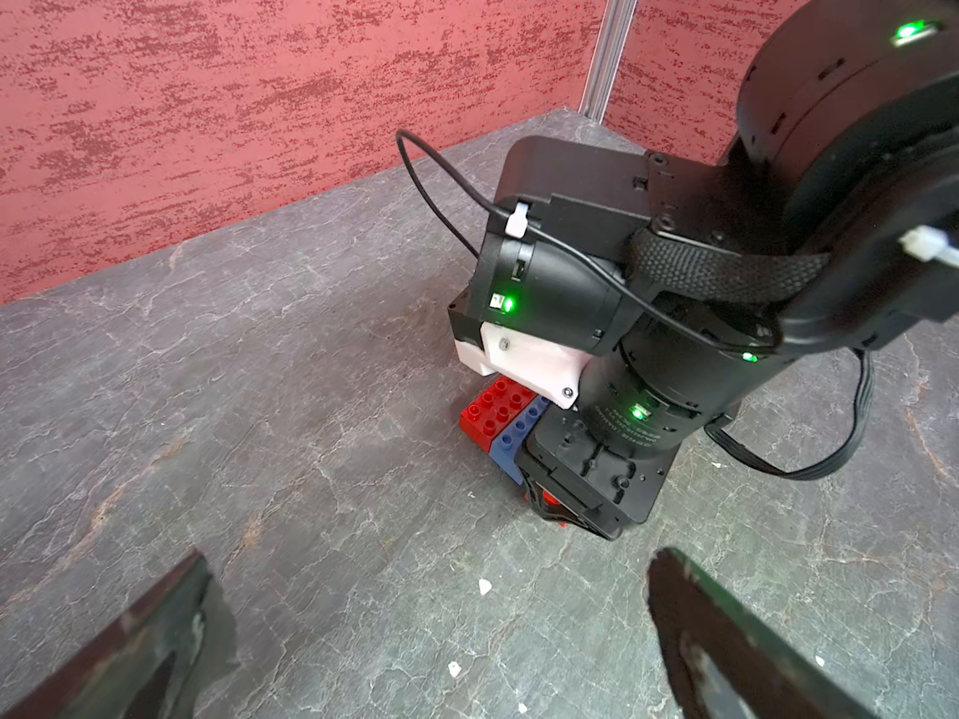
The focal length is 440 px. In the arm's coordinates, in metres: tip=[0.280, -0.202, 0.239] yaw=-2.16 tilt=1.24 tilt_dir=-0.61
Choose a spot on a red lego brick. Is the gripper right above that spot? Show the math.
Red lego brick: at (487, 416)
Going straight down, the gripper lands at: (418, 704)
Error right in the image ≈ 0.050 m
Error up in the image ≈ 0.159 m
Image right, in the arm's axes = (cos(yaw), sin(yaw)) = (cos(-2.16), sin(-2.16)) = (-0.556, -0.831)
Image up, in the arm's axes = (-sin(yaw), cos(yaw)) = (0.831, -0.556)
Move = error right × image right + error up × image up = 0.050 × (-0.556, -0.831) + 0.159 × (0.831, -0.556) = (0.104, -0.130) m
Target = tip + move = (0.280, -0.202) + (0.104, -0.130) = (0.384, -0.332) m
Distance to move = √(0.104² + (-0.130)²) = 0.166 m
Lined up (within 0.02 m)? 0.166 ≥ 0.02, so no
